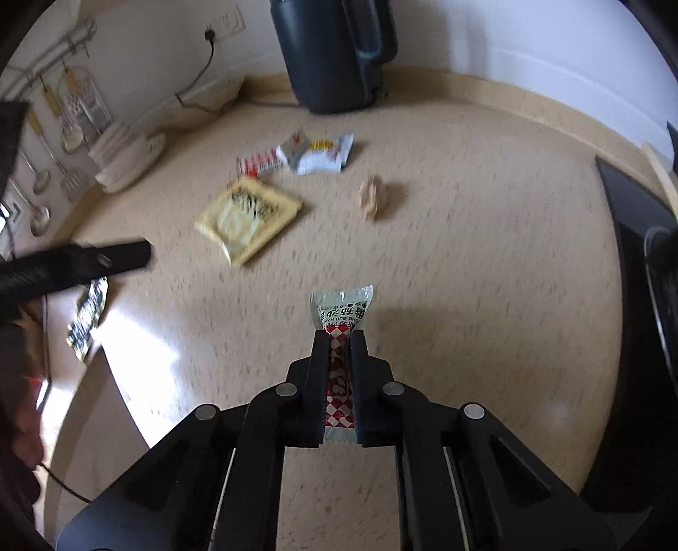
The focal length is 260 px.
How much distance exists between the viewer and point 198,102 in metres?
0.440

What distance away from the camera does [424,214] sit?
7.75 inches

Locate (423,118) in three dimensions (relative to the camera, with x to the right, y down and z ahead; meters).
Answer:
(0.119, -0.215, 0.294)

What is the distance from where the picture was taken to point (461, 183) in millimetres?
210

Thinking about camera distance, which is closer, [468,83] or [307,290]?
[307,290]

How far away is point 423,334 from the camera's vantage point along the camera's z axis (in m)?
0.146

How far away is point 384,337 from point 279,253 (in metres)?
0.105

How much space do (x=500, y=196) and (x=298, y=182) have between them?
197mm

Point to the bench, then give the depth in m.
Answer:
(466, 276), 0.160 m

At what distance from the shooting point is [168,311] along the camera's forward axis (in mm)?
191

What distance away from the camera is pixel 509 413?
0.107 m

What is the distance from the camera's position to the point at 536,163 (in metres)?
0.212

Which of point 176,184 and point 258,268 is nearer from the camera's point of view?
point 258,268

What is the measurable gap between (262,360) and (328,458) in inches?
2.86

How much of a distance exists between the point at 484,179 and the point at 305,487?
28.0cm

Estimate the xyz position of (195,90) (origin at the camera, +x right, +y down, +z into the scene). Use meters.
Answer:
(-0.381, -0.500, 0.489)

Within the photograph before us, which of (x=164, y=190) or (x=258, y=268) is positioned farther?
(x=164, y=190)

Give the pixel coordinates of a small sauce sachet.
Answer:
(342,307)

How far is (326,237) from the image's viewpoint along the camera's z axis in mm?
202
